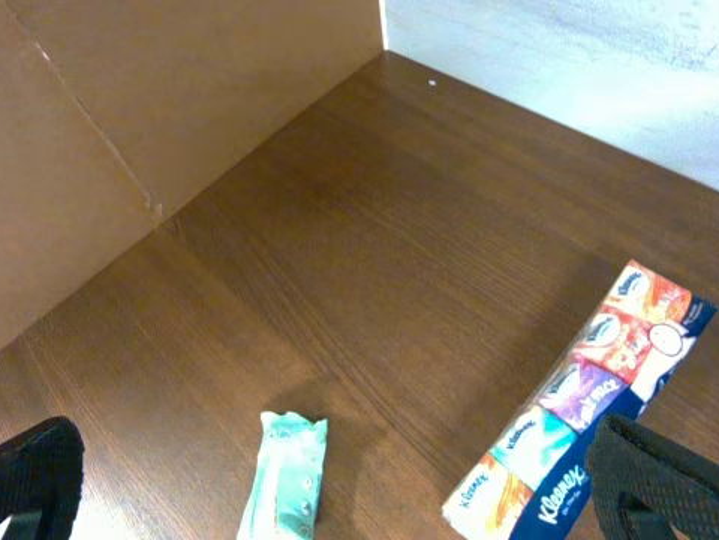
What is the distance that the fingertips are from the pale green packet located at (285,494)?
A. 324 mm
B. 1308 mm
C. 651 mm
A.
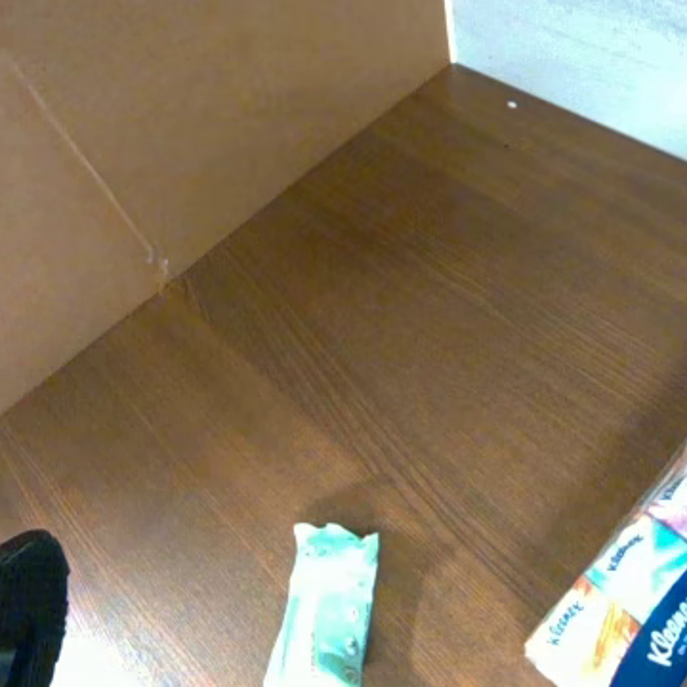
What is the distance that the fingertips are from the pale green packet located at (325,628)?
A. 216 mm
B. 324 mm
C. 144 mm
B.
